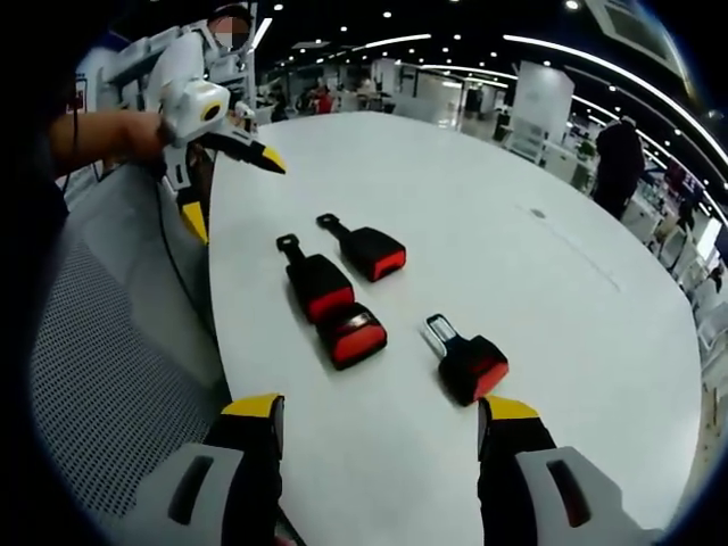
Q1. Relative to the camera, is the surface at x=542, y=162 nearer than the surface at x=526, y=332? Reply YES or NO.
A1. NO.

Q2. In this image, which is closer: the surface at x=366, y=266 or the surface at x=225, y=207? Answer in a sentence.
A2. Of the surface at x=225, y=207 and the surface at x=366, y=266, the one nearer the lens is the surface at x=366, y=266.

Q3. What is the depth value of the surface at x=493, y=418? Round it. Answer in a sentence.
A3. The camera is separated from the surface at x=493, y=418 by 3 inches.

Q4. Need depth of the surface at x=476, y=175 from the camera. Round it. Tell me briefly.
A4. The surface at x=476, y=175 is at a depth of 22 inches.

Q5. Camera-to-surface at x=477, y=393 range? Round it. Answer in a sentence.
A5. The distance between the lens and the surface at x=477, y=393 is 7 inches.

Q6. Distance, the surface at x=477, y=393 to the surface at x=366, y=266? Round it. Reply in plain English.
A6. Straight-line distance, the surface at x=477, y=393 to the surface at x=366, y=266: 7 inches.

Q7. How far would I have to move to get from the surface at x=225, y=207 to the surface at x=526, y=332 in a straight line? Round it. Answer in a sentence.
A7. The segment joining the surface at x=225, y=207 and the surface at x=526, y=332 has a length of 21 inches.

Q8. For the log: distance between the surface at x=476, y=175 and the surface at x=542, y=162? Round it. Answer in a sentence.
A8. From the surface at x=476, y=175 to the surface at x=542, y=162 it is 107 inches.

